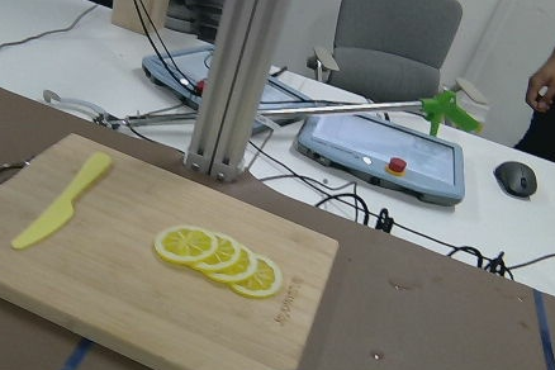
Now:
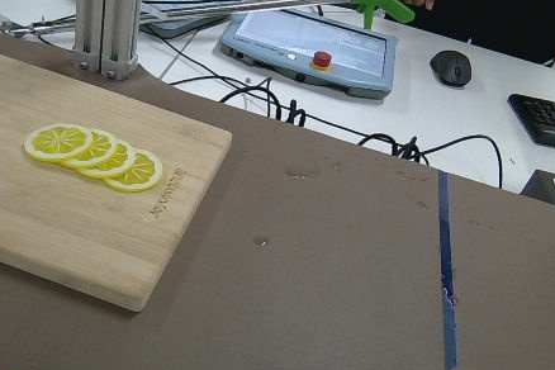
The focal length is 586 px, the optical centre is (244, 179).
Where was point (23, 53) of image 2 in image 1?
[139, 152]
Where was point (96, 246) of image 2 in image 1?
[231, 353]
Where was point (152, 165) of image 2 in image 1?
[272, 272]
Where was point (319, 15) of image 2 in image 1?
[388, 120]
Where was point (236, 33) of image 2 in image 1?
[312, 134]
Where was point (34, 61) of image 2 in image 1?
[150, 160]
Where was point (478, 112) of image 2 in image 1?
[546, 224]
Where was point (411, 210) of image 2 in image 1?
[513, 331]
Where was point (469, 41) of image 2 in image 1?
[527, 150]
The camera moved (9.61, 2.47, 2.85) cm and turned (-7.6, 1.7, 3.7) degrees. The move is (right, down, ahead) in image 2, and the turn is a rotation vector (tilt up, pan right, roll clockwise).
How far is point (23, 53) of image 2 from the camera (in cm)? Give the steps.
Match in image 1: (139, 152)
Lens distortion: small
Without the rotation = (139, 152) rotated by (7.6, -1.7, -3.7) degrees = (115, 80)
Disparity in x = 115 - 23 = 92 px
Pixels from centre = 115 - 244 = -129 px
Depth = (focal length * move right - pixels from centre * move ahead) / disparity = (586 * 9.61 - (-129) * 2.85) / 92 = (5631.46 - (-367.65)) / 92 = 5999.11 / 92 = 65.2 cm
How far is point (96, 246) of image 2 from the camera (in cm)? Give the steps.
Match in image 1: (231, 353)
Lens distortion: small
Without the rotation = (231, 353) rotated by (7.6, -1.7, -3.7) degrees = (223, 272)
Disparity in x = 223 - 96 = 127 px
Pixels from centre = 223 - 244 = -21 px
Depth = (focal length * move right - pixels from centre * move ahead) / disparity = (586 * 9.61 - (-21) * 2.85) / 127 = (5631.46 - (-59.85)) / 127 = 5691.31 / 127 = 44.8 cm
